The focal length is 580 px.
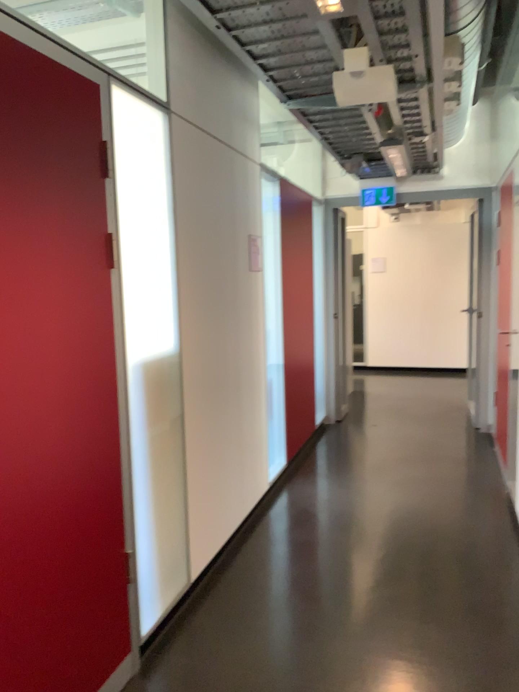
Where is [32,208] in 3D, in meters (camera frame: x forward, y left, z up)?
(1.60, 0.63, 0.37)

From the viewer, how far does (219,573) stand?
2848mm

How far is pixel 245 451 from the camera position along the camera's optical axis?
134 inches

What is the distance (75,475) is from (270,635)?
113 cm

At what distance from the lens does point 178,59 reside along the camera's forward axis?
250 centimetres

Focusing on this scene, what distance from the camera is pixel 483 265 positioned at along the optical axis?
4.82m

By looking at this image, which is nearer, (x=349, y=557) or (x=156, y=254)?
(x=156, y=254)

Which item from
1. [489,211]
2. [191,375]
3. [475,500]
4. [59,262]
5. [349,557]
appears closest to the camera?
[59,262]

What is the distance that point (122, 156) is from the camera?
2057 mm

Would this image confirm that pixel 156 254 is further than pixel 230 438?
No

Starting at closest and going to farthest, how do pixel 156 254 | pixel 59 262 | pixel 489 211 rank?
pixel 59 262 < pixel 156 254 < pixel 489 211

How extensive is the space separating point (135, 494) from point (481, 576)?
1.73 metres

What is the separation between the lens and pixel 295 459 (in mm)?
4586

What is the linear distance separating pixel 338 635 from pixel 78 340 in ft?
5.15

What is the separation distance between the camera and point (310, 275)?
4.97 meters

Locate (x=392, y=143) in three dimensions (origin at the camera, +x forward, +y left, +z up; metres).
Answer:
(3.79, -0.86, 1.31)

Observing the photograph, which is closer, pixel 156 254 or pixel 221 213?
pixel 156 254

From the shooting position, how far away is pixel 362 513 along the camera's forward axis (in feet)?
11.5

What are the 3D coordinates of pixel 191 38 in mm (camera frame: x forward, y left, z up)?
(2631, 311, 1385)

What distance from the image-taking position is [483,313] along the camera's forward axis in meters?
4.93

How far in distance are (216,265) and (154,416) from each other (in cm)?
94

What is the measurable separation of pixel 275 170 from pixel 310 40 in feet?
7.11

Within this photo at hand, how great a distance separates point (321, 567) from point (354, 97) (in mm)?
2220
